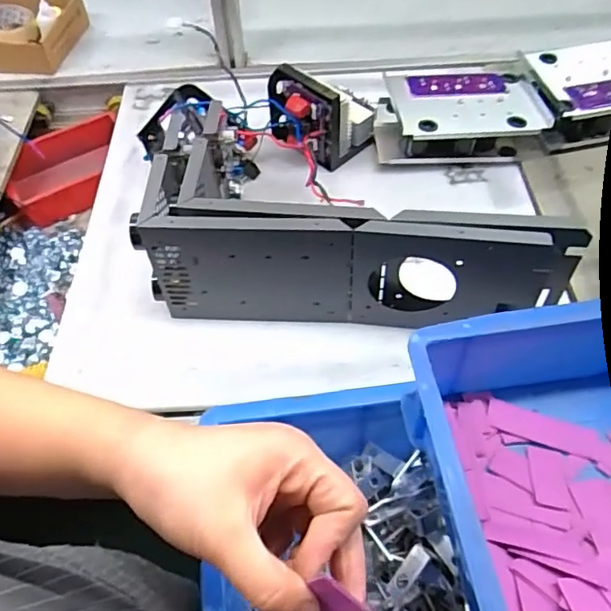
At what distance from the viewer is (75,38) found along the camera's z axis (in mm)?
1029

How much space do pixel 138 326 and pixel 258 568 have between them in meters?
0.482

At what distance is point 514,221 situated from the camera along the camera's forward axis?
523 mm

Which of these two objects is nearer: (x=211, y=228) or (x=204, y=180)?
(x=211, y=228)

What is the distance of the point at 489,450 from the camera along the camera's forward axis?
39.4cm

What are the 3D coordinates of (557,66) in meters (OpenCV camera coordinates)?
(0.359, -0.340, 0.809)

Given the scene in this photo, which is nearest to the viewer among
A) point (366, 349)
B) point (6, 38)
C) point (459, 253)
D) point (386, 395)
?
point (386, 395)

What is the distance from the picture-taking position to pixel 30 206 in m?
0.836

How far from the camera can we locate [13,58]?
933mm

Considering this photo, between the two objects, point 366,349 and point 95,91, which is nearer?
point 366,349

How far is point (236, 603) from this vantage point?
16.97 inches

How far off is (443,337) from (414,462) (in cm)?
13.6

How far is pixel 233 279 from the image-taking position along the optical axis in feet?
1.953

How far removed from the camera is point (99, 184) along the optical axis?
0.831 metres

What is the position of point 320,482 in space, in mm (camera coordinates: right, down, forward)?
(6, 76, 246)

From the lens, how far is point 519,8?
113.0 centimetres

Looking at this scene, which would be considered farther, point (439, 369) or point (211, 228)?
point (211, 228)

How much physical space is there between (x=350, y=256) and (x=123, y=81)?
610mm

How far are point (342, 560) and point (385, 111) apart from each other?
0.750 m

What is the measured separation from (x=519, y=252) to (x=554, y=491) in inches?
8.92

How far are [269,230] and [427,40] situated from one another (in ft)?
2.117

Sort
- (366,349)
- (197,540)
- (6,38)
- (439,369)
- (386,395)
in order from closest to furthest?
(197,540), (439,369), (386,395), (366,349), (6,38)

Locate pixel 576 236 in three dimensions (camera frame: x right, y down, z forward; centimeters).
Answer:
(25.0, -6.4, 52.4)
